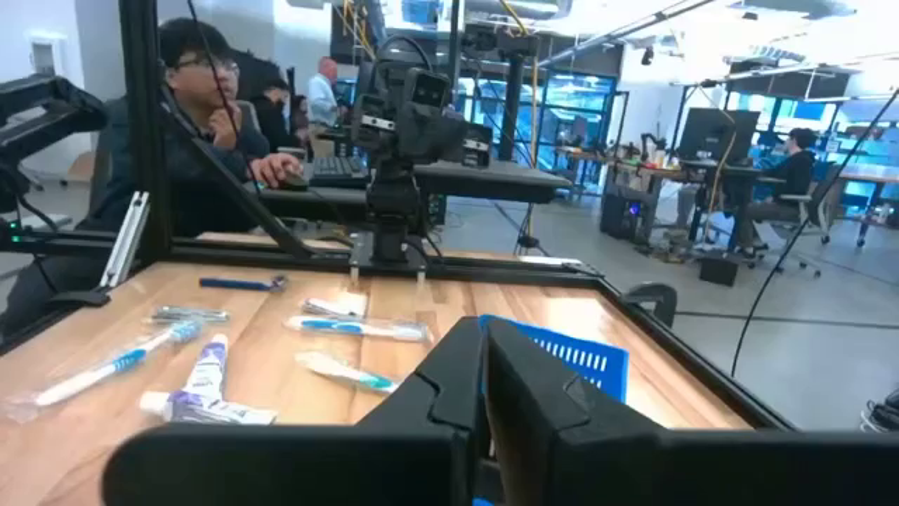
<question>Which way, right or left, would I slide the gripper in a photo edit to move it toward the toothbrush @ (100, 373)?
Options: right | left</question>
<answer>left</answer>
<question>If the image is split into two equal columns numbered 0 and 1 from the right, which holds the toothbrush @ (100, 373), column 0 or column 1?
Options: column 1 | column 0</question>
<answer>column 1</answer>
